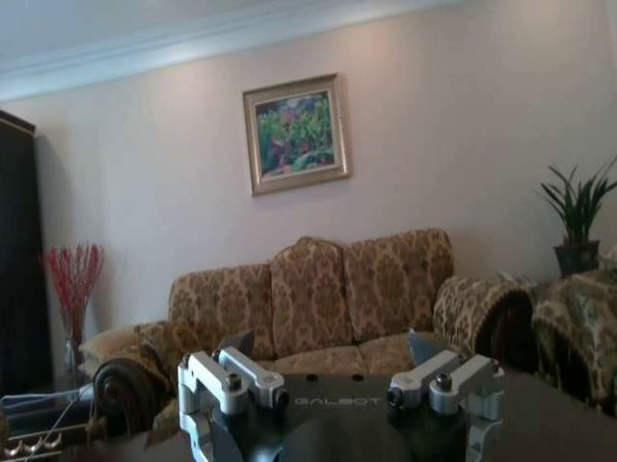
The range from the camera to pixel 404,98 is 256.5 cm.
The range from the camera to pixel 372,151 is 256.9 cm.
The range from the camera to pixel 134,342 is 209.4 cm.
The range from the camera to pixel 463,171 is 251.9 cm.
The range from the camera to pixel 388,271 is 216.8 cm.
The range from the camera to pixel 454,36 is 255.5 cm.
